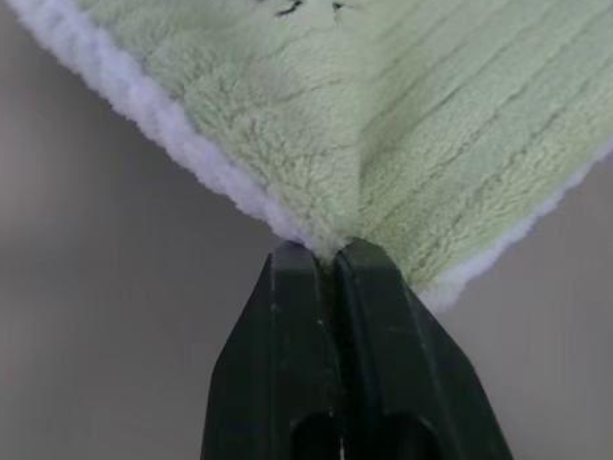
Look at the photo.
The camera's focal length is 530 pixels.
### how far is it pixel (377, 9) to pixel (179, 37)
[inches] Digits only.
2.3

### How far is pixel (405, 109) from me, looking through this camera? [inches] Digits only.
4.7

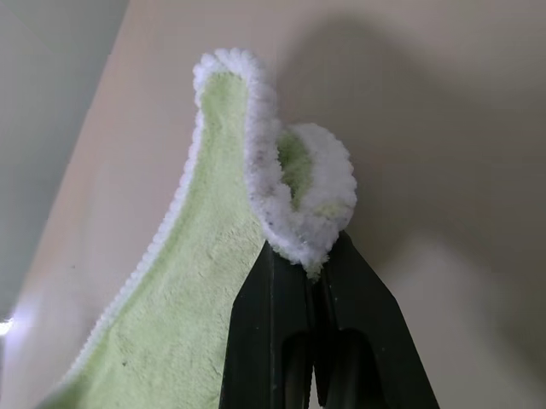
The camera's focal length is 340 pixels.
### how far is it pixel (324, 138) to the white edging at (299, 214)
[inches] Digits only.
1.2

### How far is pixel (316, 233) from me, looking through this camera? [inches] Digits only.
2.7

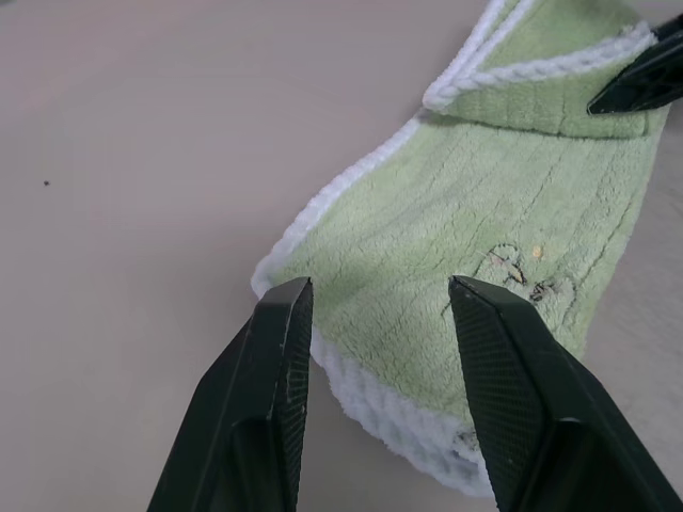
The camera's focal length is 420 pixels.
### how far is it the small dark motif at (523, 280) to the towel at (480, 204)
[inches] Digits only.
1.5

### How far is the towel at (480, 204) from me, looking through this camera? [inches] Digits only.
6.9

